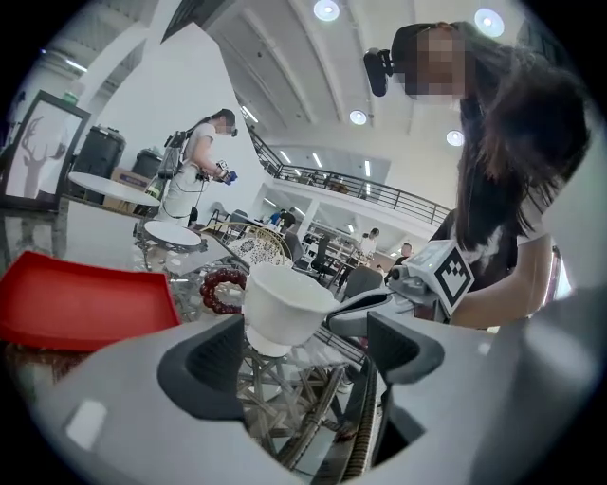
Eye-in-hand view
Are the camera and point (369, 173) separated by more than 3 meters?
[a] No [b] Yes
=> b
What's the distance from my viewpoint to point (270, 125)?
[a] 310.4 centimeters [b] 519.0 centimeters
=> b
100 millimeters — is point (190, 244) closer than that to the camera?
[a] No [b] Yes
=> a
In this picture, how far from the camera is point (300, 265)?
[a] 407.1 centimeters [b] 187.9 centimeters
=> b
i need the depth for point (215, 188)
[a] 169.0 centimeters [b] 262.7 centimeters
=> b
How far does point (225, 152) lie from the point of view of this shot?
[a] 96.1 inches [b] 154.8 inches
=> a
